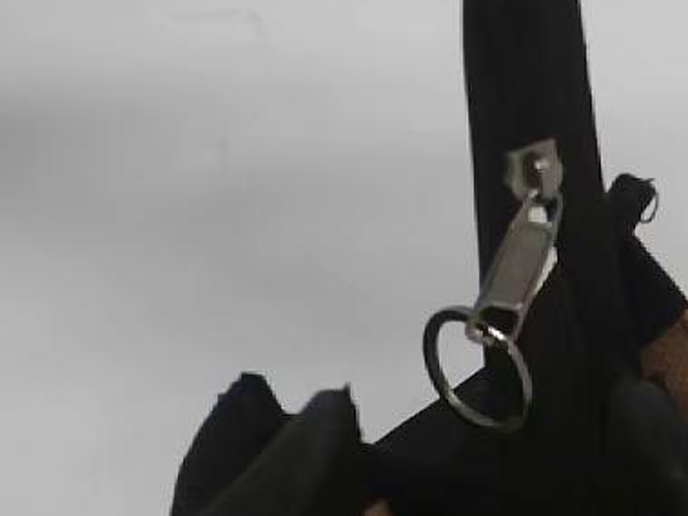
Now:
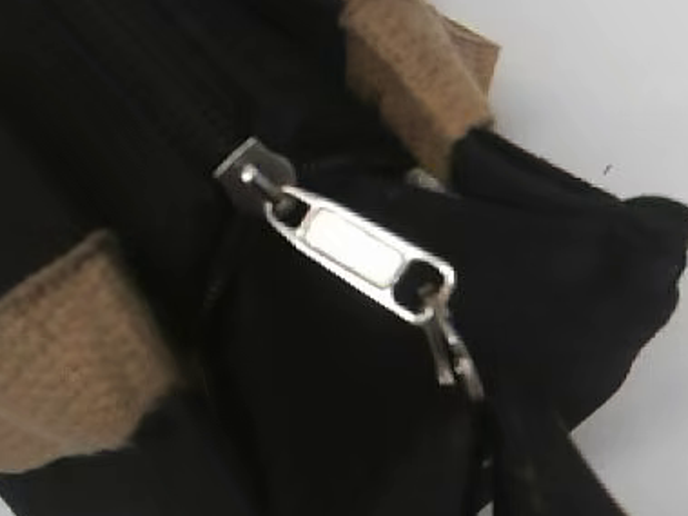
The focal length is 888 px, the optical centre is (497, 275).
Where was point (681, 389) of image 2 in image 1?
out of view
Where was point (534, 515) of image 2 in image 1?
on the gripper
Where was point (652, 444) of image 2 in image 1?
out of view
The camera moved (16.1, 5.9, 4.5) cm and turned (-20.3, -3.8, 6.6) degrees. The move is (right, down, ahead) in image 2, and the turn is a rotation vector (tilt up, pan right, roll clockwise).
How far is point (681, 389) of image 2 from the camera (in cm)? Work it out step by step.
Match in image 1: out of view, so can't triangulate
Depth by eye: about 30.2 cm
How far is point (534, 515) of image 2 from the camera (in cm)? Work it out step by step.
Match in image 1: it moves with the camera, so can't triangulate
Depth by eye: about 8.7 cm
